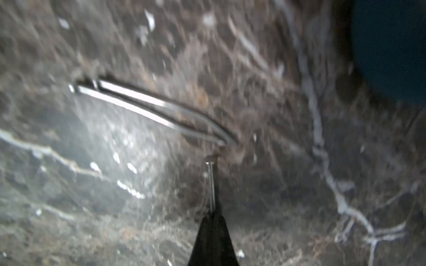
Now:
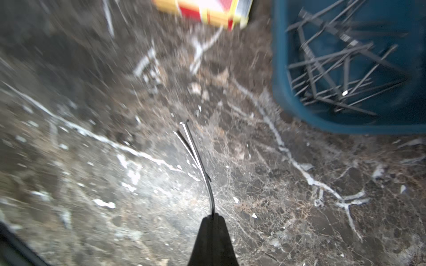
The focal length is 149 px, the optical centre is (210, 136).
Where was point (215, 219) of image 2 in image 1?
on the gripper
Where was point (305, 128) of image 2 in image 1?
[370, 118]
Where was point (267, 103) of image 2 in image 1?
[320, 47]
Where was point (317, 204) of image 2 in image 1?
[338, 239]
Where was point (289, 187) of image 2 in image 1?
[307, 215]
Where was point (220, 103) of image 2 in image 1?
[210, 19]
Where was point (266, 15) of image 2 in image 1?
out of view
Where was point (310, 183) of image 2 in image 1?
[341, 211]
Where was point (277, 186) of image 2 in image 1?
[289, 214]
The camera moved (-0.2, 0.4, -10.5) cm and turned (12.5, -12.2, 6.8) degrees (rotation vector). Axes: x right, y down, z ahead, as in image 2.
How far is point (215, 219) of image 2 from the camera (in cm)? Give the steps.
In image 1: it moves with the camera, so can't triangulate
Depth by eye ≈ 8.8 cm
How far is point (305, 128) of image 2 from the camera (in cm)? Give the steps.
In image 1: (370, 118)
Lens distortion: small
Corrected for the turn = (370, 118) rotated by (-12.5, 12.2, -6.8) degrees = (452, 123)
Disparity in x = 452 − 305 = 147 px
Pixels from centre = 452 − 210 = 242 px
Depth = (focal length × move right − pixels from centre × move ahead) / disparity = (149 × (-0.2) − 242 × (-10.5)) / 147 = (-29.8 − (-2541)) / 147 = 2511.2 / 147 = 17.1 cm
